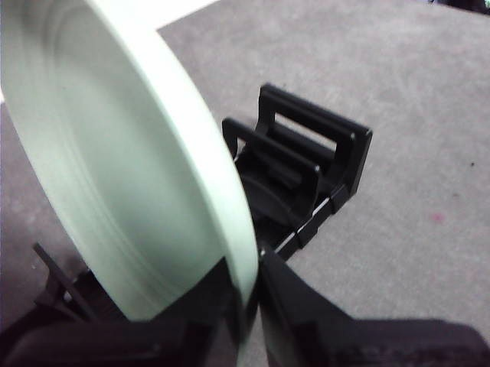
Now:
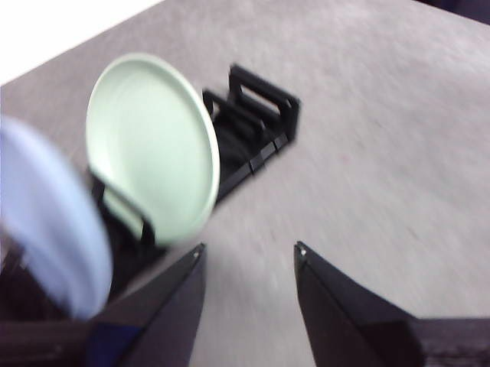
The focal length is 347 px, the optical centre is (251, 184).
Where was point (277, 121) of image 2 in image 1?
[331, 163]
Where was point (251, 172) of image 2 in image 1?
[298, 241]
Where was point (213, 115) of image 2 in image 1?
[237, 154]
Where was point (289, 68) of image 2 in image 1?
[333, 93]
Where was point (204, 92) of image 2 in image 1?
[226, 122]
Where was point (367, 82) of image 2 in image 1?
[442, 109]
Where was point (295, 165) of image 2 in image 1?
[363, 228]
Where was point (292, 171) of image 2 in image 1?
[359, 238]
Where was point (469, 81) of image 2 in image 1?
out of view
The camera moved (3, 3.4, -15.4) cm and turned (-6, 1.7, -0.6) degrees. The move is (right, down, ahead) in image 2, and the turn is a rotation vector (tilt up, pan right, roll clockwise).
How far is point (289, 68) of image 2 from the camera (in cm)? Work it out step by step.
Same point in image 1: (333, 93)
Lens distortion: small
With the camera's turn undone = (333, 93) rotated by (6, -1.7, 0.6) degrees = (326, 55)
Disparity in x = 326 - 289 = 37 px
Pixels from centre = 326 - 251 = 75 px
Depth = (focal length × move right - pixels from centre × move ahead) / disparity = (347 × 3 - 75 × (-15.4)) / 37 = (1041 - (-1155)) / 37 = 2196 / 37 = 59.4 cm
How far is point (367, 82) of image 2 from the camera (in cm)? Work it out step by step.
Same point in image 1: (442, 109)
Lens distortion: small
With the camera's turn undone = (442, 109) rotated by (6, -1.7, 0.6) degrees = (435, 73)
Disparity in x = 435 - 367 = 68 px
Pixels from centre = 435 - 251 = 184 px
Depth = (focal length × move right - pixels from centre × move ahead) / disparity = (347 × 3 - 184 × (-15.4)) / 68 = (1041 - (-2833.6)) / 68 = 3874.6 / 68 = 57.0 cm
